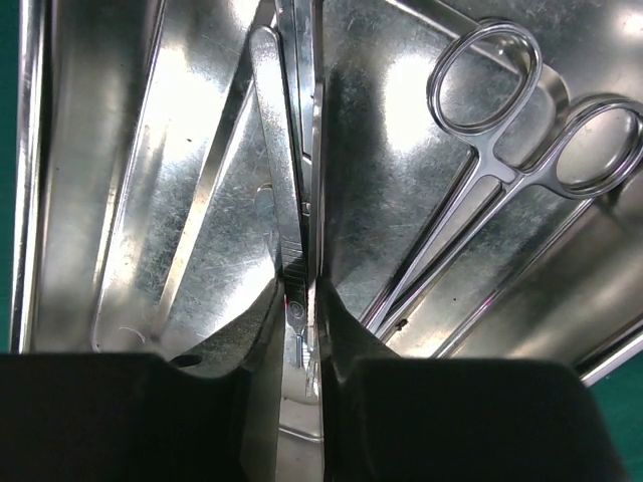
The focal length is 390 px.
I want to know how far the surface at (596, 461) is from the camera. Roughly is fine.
3 centimeters
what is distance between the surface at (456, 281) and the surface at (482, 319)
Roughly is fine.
2 centimeters
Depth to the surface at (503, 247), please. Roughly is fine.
14 centimeters
